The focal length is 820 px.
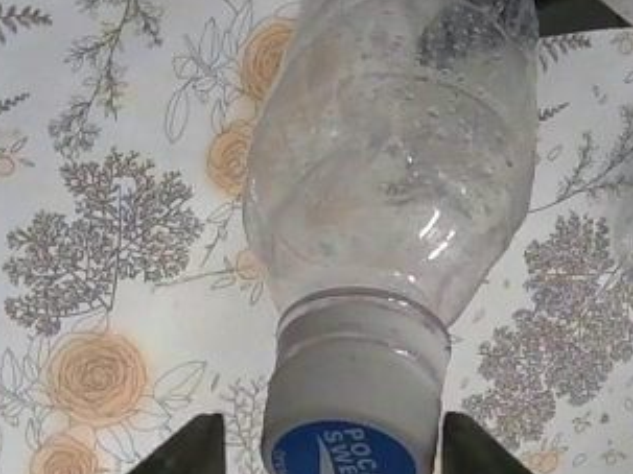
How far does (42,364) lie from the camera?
12.89 inches

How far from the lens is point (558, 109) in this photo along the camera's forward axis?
14.82 inches

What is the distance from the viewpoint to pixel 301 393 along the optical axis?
13.3cm

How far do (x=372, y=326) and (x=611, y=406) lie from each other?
0.310m

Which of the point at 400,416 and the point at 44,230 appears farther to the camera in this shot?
the point at 44,230

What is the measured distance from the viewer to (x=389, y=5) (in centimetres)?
17.4

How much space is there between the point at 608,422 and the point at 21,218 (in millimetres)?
294

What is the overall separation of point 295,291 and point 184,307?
193 millimetres

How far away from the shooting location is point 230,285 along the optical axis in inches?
13.57

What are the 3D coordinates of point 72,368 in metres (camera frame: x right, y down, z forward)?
(-0.099, 0.054, 0.331)

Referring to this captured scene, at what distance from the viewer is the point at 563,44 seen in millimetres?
373

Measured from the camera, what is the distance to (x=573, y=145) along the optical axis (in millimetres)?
381

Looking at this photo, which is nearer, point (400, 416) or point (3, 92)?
point (400, 416)

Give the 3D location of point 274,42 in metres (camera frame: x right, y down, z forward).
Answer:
(-0.017, -0.077, 0.338)

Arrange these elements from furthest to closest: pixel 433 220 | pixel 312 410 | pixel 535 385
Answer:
pixel 535 385
pixel 433 220
pixel 312 410

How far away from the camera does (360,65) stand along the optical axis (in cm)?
16.6

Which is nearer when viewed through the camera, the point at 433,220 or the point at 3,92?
the point at 433,220

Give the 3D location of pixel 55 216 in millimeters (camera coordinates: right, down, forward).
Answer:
(-101, -7, 322)

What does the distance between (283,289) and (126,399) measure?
20.1 centimetres

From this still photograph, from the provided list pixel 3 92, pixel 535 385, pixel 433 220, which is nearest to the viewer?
pixel 433 220

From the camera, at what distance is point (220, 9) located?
13.00 inches

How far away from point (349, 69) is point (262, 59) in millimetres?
178

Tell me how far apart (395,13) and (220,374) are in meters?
0.212
